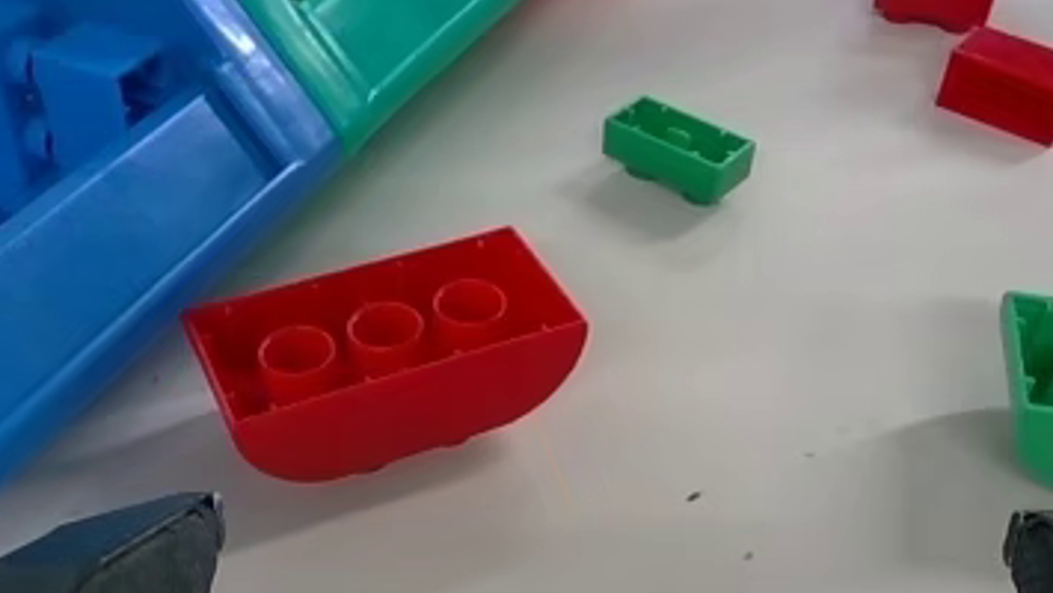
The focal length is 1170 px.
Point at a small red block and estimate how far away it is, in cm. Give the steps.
Location: (1012, 84)
Edge pixels: (1002, 129), (1031, 42)
Span in the image = √((1031 − 1002)² + (129 − 42)²) = 92 px
Actual span ≈ 2.3 cm
Depth = focal length × actual span / span in the image = 1170 × 2.3 / 92 = 29.2 cm
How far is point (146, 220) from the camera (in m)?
0.19
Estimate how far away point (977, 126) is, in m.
0.29
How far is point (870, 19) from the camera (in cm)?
32.6
